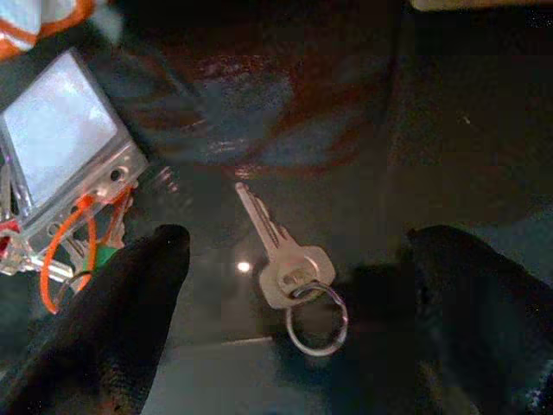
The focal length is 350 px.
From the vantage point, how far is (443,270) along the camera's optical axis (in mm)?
82

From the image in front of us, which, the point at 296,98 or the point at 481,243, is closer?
the point at 481,243

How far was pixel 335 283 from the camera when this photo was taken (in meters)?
0.114

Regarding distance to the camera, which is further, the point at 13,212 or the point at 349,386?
the point at 13,212

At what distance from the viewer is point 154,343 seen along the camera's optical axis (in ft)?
0.241

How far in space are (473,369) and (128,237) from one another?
5.14 inches

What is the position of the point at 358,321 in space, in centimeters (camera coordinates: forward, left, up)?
(10.8, -2.5, -3.7)

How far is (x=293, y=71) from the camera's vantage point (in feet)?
0.468

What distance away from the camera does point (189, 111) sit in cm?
15.5

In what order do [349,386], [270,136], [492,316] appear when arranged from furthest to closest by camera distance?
1. [270,136]
2. [349,386]
3. [492,316]

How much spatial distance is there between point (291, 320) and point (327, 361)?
1.7cm

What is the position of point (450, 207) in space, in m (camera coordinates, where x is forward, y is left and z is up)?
(0.111, -0.056, -0.002)

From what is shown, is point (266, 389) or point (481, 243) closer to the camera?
point (481, 243)

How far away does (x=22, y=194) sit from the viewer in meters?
0.157

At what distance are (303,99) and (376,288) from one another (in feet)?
0.249

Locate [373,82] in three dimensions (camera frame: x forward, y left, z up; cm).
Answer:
(13.0, -3.6, 4.5)

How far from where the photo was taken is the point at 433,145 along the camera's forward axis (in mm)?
118

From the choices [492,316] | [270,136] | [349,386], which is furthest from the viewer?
[270,136]

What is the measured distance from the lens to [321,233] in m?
0.121

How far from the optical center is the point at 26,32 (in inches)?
6.83

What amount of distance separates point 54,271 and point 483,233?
0.161 m

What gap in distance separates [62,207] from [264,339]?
0.323ft

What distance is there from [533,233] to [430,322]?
1.89 inches
